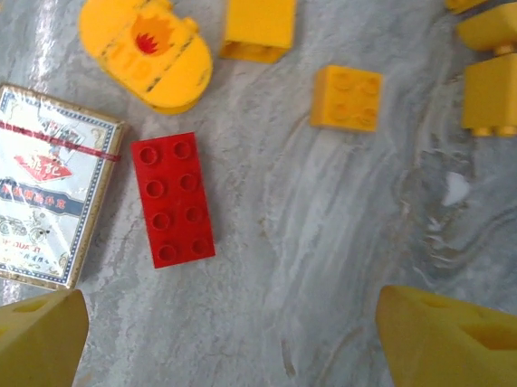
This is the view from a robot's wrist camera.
To get the red lego @ column 167, row 167 sliding toward the yellow square brick @ column 347, row 92, which side of it do I hit, right or left, camera view?
Answer:
left
If the red lego @ column 167, row 167 were shoved to the left across the picture, would it head toward the middle or the edge?
Answer:
the edge
Using clock directions with 12 straight ahead, is the yellow square brick @ column 347, row 92 nearer 3 o'clock or 9 o'clock for someone behind the camera facing the same way?
Answer:
3 o'clock
If y increases upward from the bottom of the image, is the y of the yellow square brick @ column 347, row 92 minus the y of the red lego @ column 167, row 167 positive or negative?
Answer:
positive
